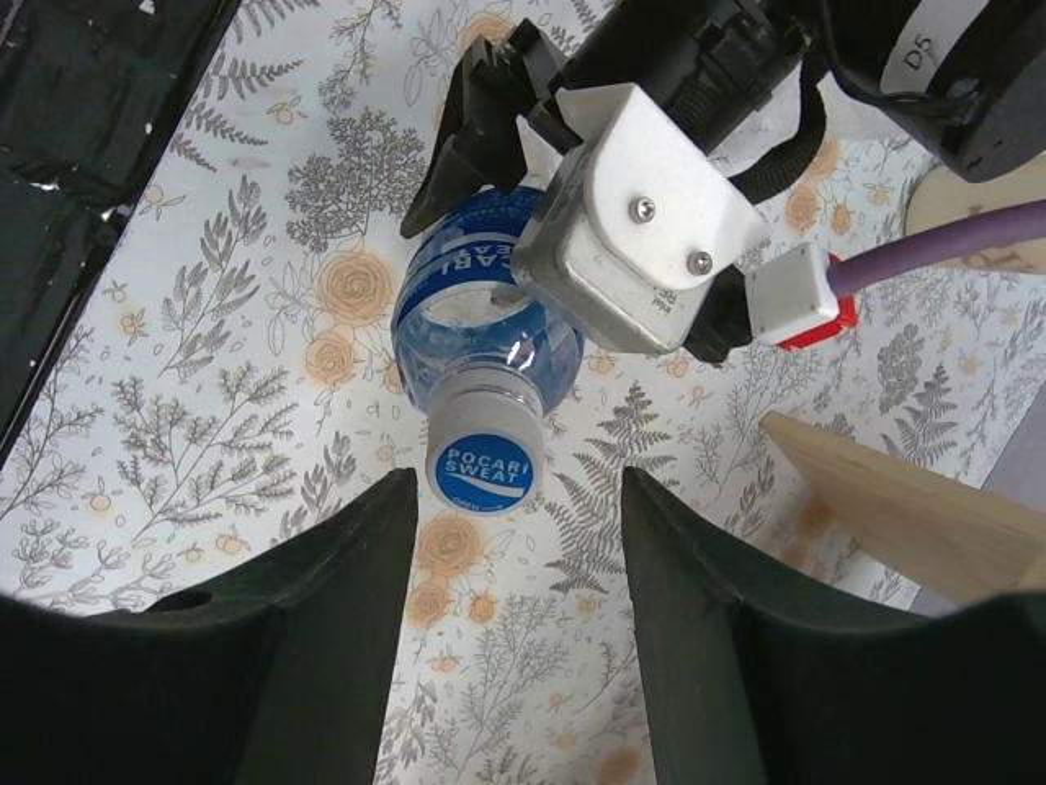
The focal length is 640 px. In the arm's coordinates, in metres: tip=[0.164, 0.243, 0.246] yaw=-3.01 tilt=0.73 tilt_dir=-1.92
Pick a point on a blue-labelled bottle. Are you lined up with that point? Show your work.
Blue-labelled bottle: pixel (487, 360)
Spot straight below the gripper: (506, 471)
Gap right in the image: about 0.005 m (measured parallel to the ground, though from here the point appears left of the landing spot)
Gap up in the image: about 0.023 m
Image right, in the arm's axes = (cos(yaw), sin(yaw)) = (cos(-3.01), sin(-3.01)) = (-0.991, -0.131)
Image up, in the arm's axes = (-sin(yaw), cos(yaw)) = (0.131, -0.991)
Move = gap right * image right + gap up * image up = 0.005 * (-0.991, -0.131) + 0.023 * (0.131, -0.991) = (-0.002, -0.023) m
Target = tip + move = (0.164, 0.243) + (-0.002, -0.023) = (0.162, 0.220) m
Distance to move = sqrt((-0.002)^2 + (-0.023)^2) = 0.023 m
Lined up (within 0.02 m)? 0.023 >= 0.02, so no
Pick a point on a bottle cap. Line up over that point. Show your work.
Bottle cap: pixel (484, 462)
Spot straight below the gripper: (506, 471)
Gap right in the image: about -0.006 m
Gap up in the image: about 0.003 m
Image right, in the arm's axes = (cos(yaw), sin(yaw)) = (cos(-3.01), sin(-3.01)) = (-0.991, -0.131)
Image up, in the arm's axes = (-sin(yaw), cos(yaw)) = (0.131, -0.991)
Move = gap right * image right + gap up * image up = -0.006 * (-0.991, -0.131) + 0.003 * (0.131, -0.991) = (0.006, -0.002) m
Target = tip + move = (0.164, 0.243) + (0.006, -0.002) = (0.170, 0.241) m
Distance to move = sqrt(0.006^2 + (-0.002)^2) = 0.006 m
Lined up before moving (within 0.02 m)? 0.006 < 0.02, so yes
